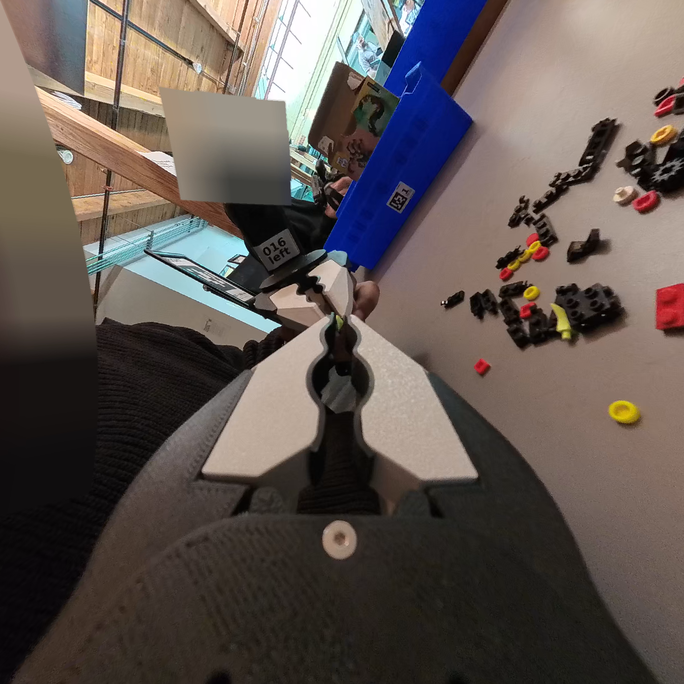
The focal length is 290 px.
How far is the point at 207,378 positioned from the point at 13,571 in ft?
0.641

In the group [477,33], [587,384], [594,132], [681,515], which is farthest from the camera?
[477,33]

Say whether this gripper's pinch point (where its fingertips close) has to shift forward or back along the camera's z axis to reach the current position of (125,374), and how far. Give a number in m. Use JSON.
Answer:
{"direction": "forward", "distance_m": 0.110}

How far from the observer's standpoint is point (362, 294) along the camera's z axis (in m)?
0.270

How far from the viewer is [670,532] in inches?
3.36

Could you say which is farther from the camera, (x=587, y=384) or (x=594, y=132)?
(x=594, y=132)

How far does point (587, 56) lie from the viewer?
22.8 cm

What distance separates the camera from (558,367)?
0.454ft

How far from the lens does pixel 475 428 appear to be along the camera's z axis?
75 mm

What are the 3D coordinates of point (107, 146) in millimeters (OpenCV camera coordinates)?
(-1345, -1124, 1648)

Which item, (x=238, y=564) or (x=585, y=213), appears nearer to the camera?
(x=238, y=564)

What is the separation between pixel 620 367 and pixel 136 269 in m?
4.867

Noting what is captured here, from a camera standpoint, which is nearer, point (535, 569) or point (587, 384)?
point (535, 569)

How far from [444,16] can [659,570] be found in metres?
0.842

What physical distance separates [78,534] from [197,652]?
0.617 ft

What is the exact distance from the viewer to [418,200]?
1.548 feet

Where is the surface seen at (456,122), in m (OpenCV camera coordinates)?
(0.161, -0.308, 0.403)

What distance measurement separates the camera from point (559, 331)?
0.140 m

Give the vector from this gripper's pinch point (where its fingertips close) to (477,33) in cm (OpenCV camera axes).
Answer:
(26.3, -58.5, 40.6)

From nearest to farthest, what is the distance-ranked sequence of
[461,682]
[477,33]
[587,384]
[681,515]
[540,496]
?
[461,682] → [540,496] → [681,515] → [587,384] → [477,33]

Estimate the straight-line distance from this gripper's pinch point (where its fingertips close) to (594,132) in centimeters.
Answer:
19.1

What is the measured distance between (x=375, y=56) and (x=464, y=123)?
4421 millimetres

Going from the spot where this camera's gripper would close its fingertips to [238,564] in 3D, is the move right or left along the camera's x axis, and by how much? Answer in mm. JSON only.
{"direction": "left", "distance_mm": 17}

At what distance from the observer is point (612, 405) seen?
0.361 feet

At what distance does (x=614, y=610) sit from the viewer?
8.9 centimetres

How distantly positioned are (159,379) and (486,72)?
2.089 feet

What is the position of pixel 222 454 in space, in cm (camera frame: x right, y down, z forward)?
(-2.9, 2.7, 6.8)
